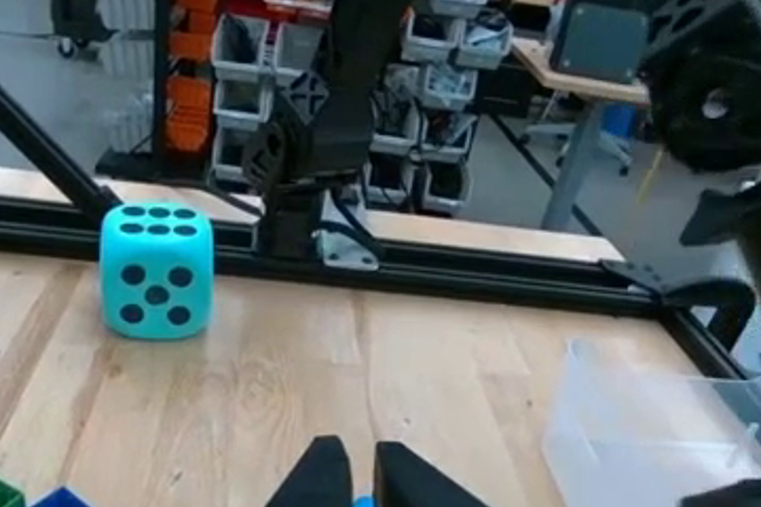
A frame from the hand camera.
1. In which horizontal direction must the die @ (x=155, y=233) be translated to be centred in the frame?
Right
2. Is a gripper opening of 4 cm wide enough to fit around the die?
No
